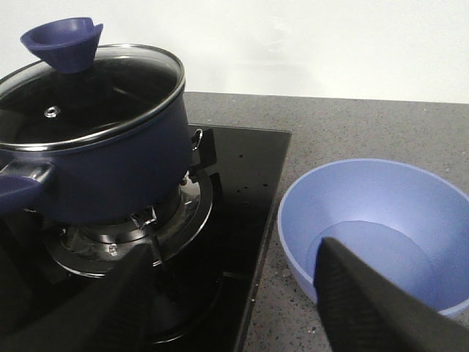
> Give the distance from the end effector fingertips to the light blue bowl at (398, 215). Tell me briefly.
approx 25.9 centimeters
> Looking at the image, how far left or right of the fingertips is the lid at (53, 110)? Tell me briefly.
Approximately 13.6 centimeters to the left.
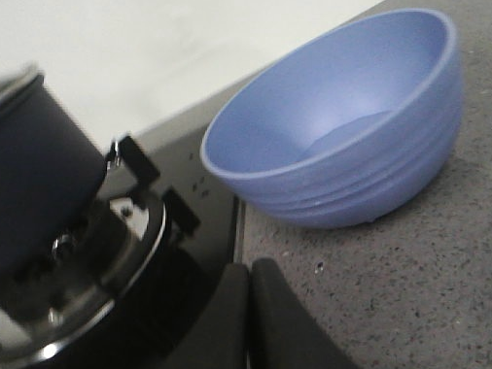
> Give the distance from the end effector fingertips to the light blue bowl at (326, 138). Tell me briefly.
approx 22.7 centimeters
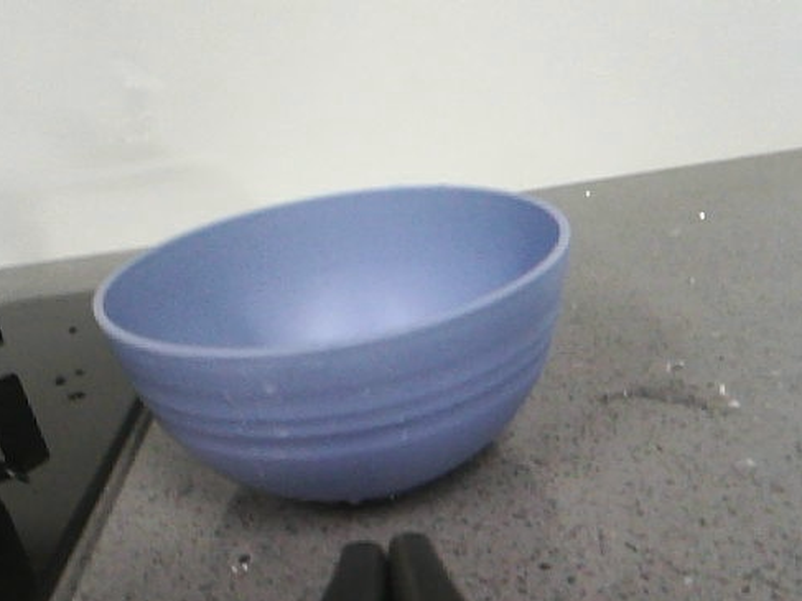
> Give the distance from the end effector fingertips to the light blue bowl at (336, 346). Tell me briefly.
approx 9.3 centimeters
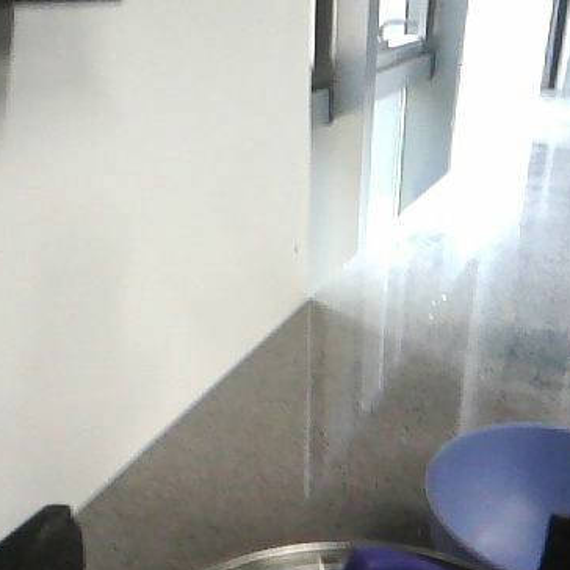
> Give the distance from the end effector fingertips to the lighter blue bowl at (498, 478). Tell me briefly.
approx 38.3 centimeters
